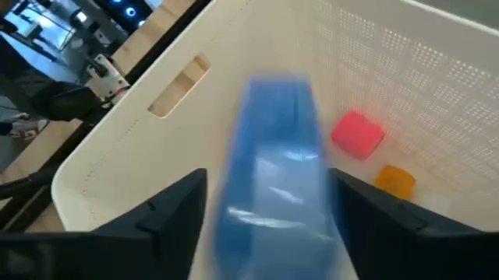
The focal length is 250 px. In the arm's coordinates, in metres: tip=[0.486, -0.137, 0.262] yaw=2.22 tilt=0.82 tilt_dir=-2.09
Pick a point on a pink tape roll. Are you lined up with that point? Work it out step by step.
Pink tape roll: pixel (357, 134)
Where the gripper would land if it went straight down: (332, 220)
Error right in the image ~ 0.045 m
Error up in the image ~ 0.100 m
Image right, in the arm's axes = (cos(yaw), sin(yaw)) = (cos(2.22), sin(2.22)) = (-0.605, 0.797)
Image up, in the arm's axes = (-sin(yaw), cos(yaw)) = (-0.797, -0.605)
Move = error right * image right + error up * image up = 0.045 * (-0.605, 0.797) + 0.100 * (-0.797, -0.605) = (-0.107, -0.025) m
Target = tip + move = (0.486, -0.137) + (-0.107, -0.025) = (0.379, -0.162) m
Length of the move = sqrt((-0.107)**2 + (-0.025)**2) = 0.110 m
Lined up (within 0.02 m)? 0.110 >= 0.02, so no
